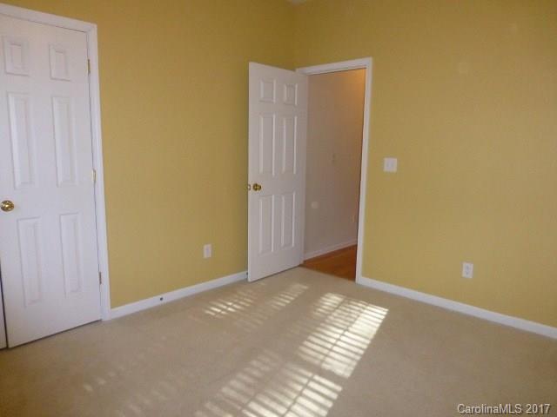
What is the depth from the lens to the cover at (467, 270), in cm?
305.6
